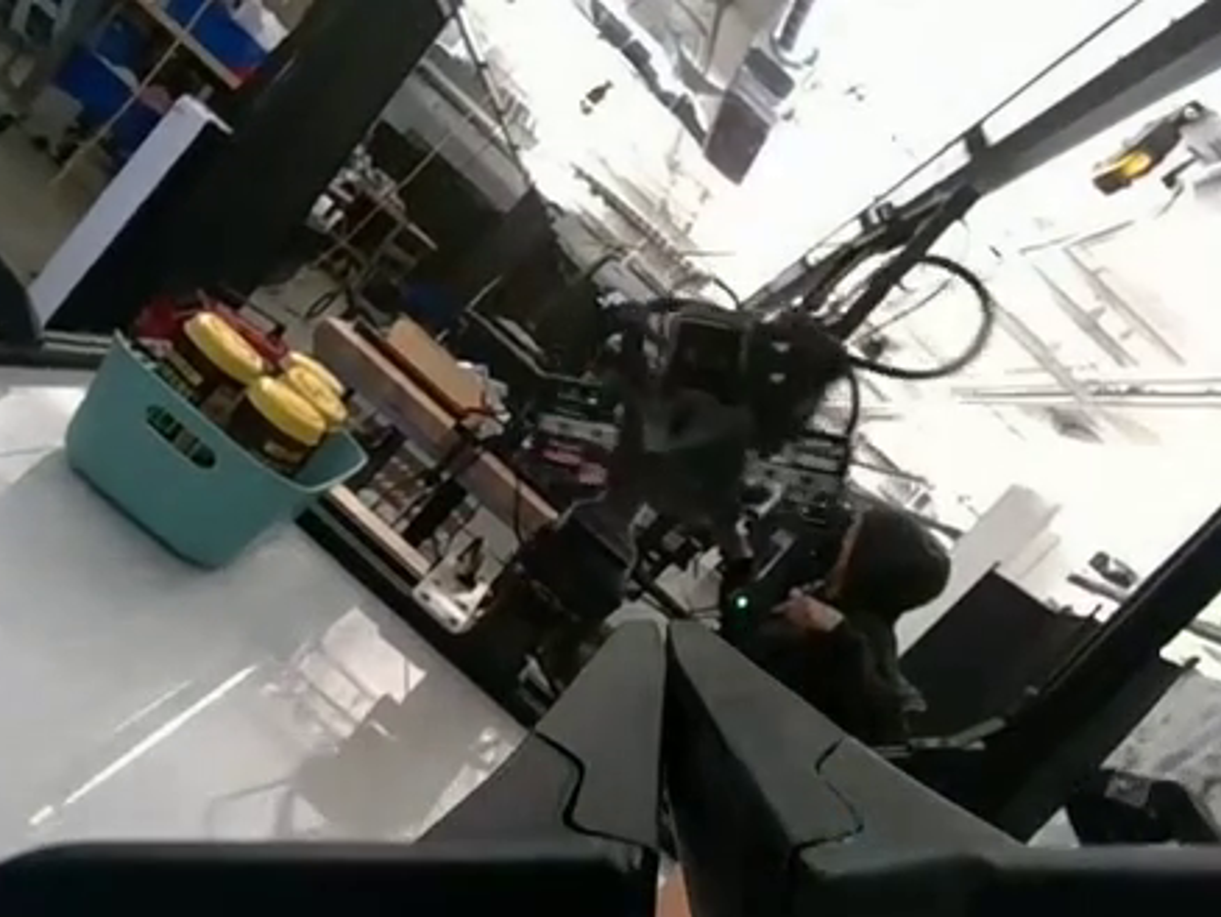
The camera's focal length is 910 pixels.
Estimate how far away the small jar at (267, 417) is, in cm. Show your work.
True size ≈ 4.7 cm
Edges: (244, 399), (310, 450)
Size in the image = sqrt((310 - 244)^2 + (450 - 399)^2) = 83 px
Depth = focal length * true size / size in the image = 910 * 4.7 / 83 = 51.5 cm
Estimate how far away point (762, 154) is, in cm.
378.1
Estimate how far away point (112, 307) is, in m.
2.909
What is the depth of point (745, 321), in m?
0.512
